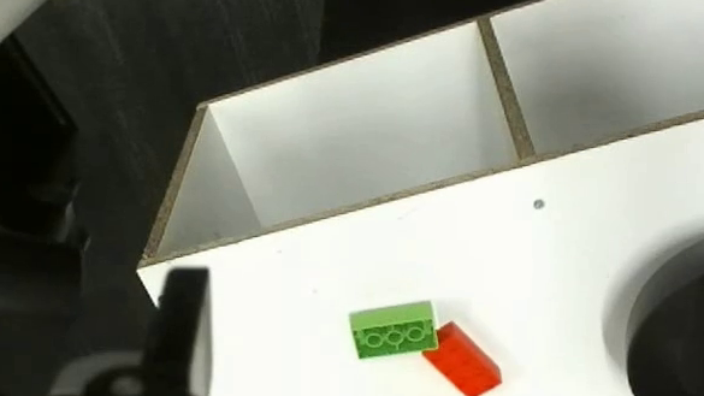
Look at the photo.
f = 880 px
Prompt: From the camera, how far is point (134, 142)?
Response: 1.566 m.

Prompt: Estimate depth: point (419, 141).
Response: 0.965 m.

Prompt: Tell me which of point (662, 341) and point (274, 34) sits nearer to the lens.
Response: Point (662, 341).

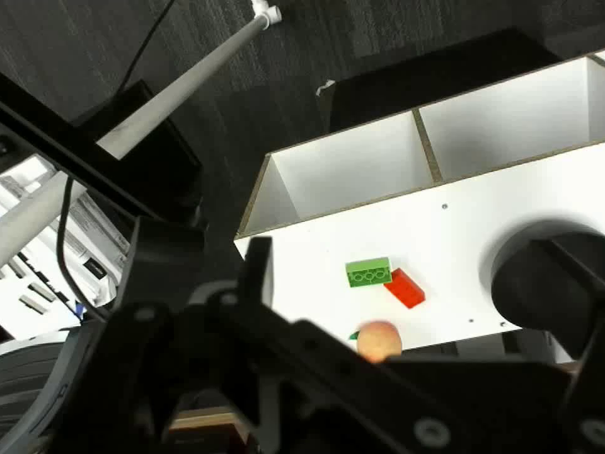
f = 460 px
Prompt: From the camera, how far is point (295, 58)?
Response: 1.370 m.

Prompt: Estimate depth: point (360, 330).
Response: 0.770 m.

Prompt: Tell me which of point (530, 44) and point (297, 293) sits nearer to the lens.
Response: Point (297, 293).

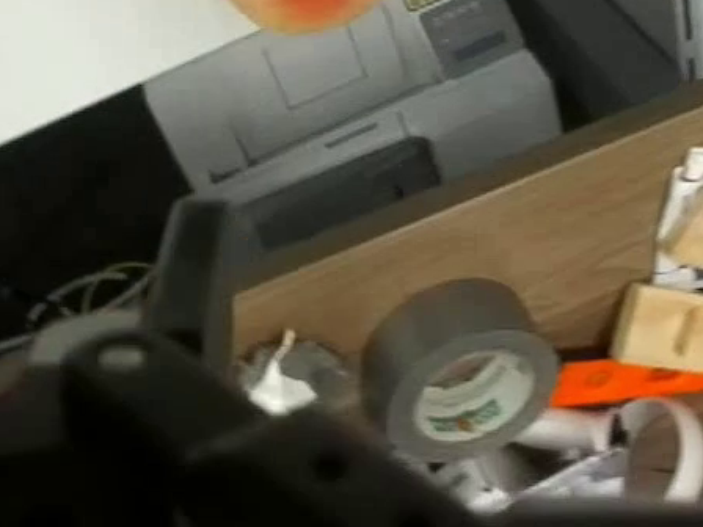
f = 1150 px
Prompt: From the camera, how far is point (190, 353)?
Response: 0.121 m.

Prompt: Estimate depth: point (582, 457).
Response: 0.806 m.

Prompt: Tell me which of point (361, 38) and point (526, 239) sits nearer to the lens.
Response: Point (526, 239).

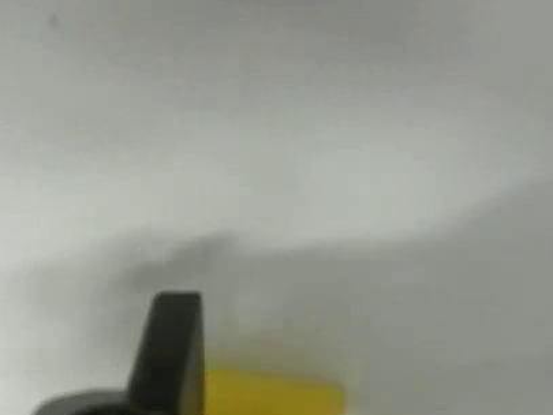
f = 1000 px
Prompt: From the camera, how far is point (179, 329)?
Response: 0.140 m.

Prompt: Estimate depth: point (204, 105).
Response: 0.178 m.

